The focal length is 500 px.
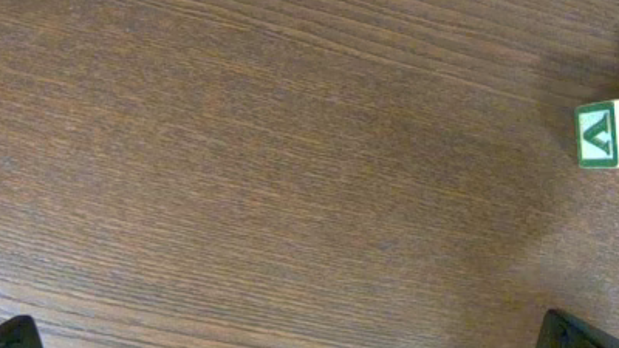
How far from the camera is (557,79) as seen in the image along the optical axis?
9.91 inches

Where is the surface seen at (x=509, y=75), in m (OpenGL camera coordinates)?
(0.099, 0.049, -0.250)

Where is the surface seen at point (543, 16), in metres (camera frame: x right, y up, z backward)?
(0.117, 0.079, -0.251)

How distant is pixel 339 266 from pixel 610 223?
0.14 m

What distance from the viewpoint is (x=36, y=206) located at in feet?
0.78

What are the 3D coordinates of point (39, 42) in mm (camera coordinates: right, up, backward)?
(-131, 64, -237)

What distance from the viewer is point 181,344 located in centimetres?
24.2

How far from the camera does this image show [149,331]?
241 mm

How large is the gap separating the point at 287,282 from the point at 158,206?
0.07m

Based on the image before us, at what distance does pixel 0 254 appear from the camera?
0.24 m

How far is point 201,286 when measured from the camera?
242mm

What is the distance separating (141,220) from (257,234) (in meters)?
0.06

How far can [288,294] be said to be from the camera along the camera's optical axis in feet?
0.80

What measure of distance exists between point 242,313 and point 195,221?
1.95 inches

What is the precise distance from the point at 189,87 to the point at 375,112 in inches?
3.58

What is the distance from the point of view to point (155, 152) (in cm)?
24.0

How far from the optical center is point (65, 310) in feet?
0.78

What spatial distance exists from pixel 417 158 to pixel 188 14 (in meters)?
0.13
